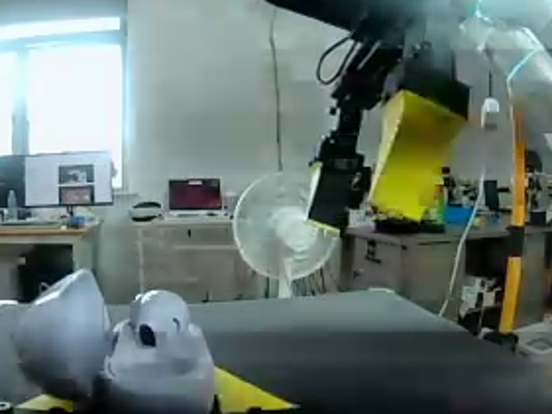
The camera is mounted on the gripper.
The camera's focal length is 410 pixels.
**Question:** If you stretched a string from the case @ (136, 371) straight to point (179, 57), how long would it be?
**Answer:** ~10 ft

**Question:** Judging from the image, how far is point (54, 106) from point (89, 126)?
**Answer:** ~1 ft

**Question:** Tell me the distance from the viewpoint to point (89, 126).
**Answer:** ~9 ft

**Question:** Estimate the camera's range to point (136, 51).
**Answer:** ~9 ft

